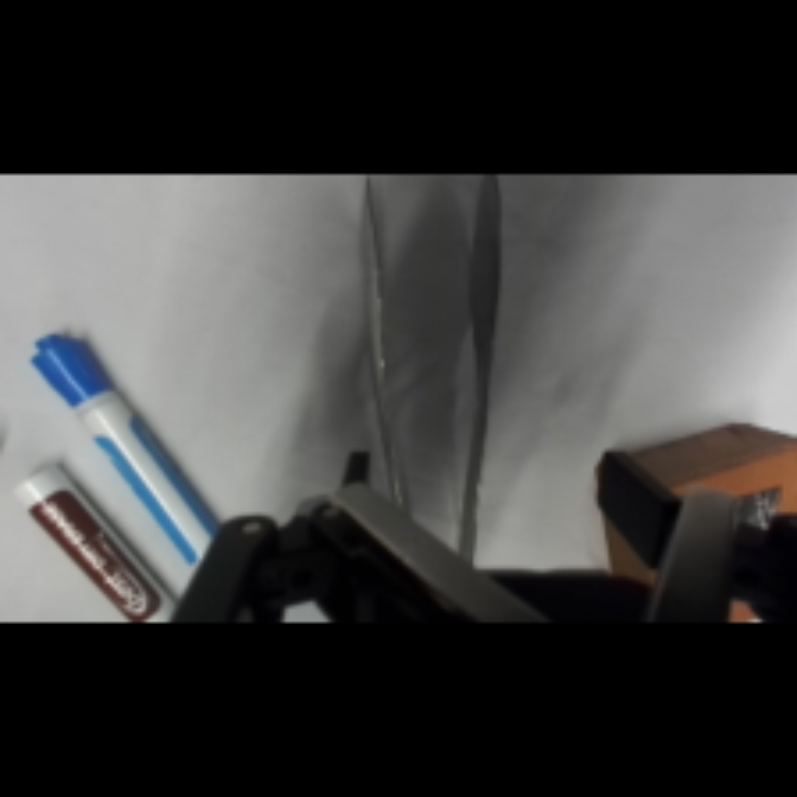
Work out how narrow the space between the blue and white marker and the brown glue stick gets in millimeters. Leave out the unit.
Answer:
20
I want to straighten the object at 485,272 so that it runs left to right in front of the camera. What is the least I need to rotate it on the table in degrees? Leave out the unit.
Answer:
89
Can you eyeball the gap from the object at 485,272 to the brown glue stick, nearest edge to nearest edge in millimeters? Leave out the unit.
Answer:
144
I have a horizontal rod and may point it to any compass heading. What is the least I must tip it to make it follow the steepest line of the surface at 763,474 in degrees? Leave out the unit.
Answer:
5
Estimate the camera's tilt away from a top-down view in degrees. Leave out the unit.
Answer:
12
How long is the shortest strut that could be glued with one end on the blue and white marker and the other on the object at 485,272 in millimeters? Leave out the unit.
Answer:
122
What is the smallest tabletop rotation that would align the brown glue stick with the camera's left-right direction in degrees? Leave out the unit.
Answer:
59
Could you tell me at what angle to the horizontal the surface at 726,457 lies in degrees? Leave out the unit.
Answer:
89
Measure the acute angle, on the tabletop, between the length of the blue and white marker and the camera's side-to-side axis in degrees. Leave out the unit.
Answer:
60
